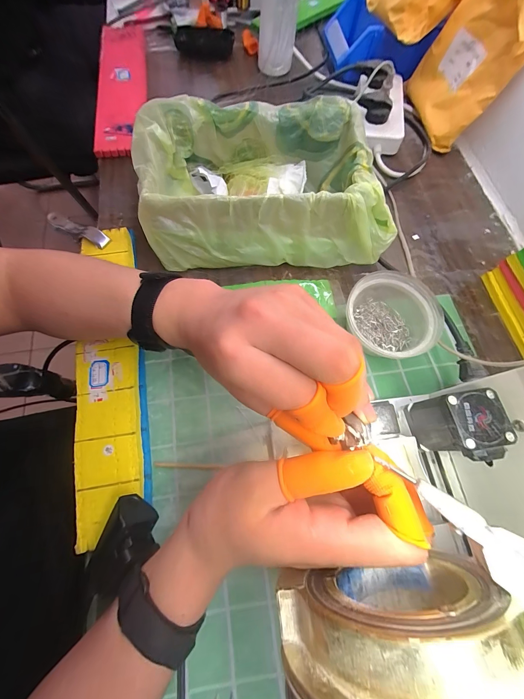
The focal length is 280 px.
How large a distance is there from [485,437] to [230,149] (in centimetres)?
38.6

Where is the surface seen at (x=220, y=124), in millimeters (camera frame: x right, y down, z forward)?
(-49, -258, 312)

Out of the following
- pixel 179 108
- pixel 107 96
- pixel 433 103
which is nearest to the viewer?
pixel 179 108

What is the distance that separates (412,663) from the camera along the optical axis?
0.106 m

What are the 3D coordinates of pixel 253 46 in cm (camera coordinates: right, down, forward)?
(-1.8, -56.0, 50.2)

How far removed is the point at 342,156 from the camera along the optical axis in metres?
0.334

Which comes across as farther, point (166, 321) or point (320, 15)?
point (320, 15)

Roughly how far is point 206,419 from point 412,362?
0.811 ft

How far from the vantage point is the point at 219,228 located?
31.0 cm

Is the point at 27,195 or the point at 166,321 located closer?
the point at 166,321

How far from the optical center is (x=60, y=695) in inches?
7.10

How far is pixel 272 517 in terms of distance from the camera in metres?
0.158

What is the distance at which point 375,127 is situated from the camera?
1.447 feet

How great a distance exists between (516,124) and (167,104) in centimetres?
47.4

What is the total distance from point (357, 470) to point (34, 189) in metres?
1.720

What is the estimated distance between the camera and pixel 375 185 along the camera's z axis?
0.939 ft

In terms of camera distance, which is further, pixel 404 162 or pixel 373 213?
pixel 404 162

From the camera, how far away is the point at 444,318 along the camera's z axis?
1.027 ft

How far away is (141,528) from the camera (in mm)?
219

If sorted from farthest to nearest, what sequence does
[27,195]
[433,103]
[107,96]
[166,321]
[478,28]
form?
[27,195], [107,96], [433,103], [478,28], [166,321]

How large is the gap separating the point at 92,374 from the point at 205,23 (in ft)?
2.246

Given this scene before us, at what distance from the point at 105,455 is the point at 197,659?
0.185 metres

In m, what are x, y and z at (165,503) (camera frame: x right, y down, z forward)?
(-0.097, 0.151, 0.279)
